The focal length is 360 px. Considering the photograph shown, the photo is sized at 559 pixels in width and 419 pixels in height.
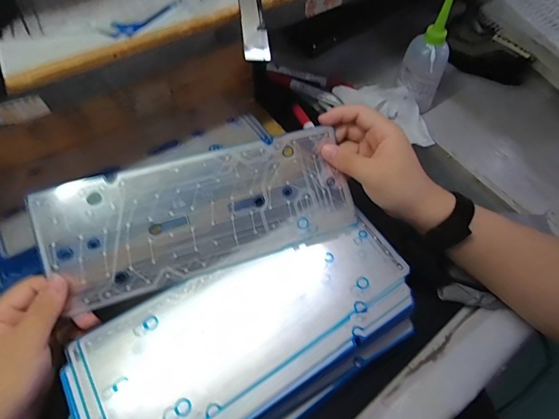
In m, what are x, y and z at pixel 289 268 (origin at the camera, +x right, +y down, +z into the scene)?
(0.011, 0.057, 0.346)

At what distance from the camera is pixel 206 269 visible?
339 mm

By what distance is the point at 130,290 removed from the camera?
32.5cm

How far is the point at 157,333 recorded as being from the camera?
31.0cm

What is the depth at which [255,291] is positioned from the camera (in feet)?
1.095

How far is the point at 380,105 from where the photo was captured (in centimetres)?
49.8

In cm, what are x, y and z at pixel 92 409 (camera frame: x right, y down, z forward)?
(-14.0, 15.0, 28.1)

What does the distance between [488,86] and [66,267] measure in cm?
68.0

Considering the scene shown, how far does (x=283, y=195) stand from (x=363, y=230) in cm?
9.1

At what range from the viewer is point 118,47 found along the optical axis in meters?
0.284

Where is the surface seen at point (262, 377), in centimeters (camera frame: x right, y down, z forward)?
(-1.3, 13.7, 29.4)

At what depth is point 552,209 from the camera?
0.462 meters

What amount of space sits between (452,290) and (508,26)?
0.446 metres

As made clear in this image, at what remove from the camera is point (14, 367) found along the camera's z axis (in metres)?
0.287

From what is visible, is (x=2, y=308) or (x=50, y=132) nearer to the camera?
(x=2, y=308)

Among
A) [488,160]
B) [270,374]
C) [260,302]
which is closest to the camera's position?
[270,374]

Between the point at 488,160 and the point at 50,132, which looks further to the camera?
the point at 488,160

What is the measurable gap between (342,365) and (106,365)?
0.655ft

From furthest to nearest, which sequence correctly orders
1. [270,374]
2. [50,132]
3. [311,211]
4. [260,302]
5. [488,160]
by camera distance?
[488,160], [50,132], [311,211], [260,302], [270,374]

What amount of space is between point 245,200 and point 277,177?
0.132 ft

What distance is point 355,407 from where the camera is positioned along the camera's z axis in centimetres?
33.4

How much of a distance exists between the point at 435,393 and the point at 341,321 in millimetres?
130
